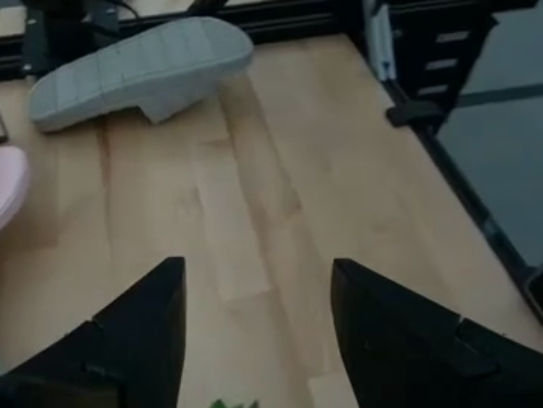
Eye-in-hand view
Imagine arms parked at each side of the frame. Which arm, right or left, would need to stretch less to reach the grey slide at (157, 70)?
Left
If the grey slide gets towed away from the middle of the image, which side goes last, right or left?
Right
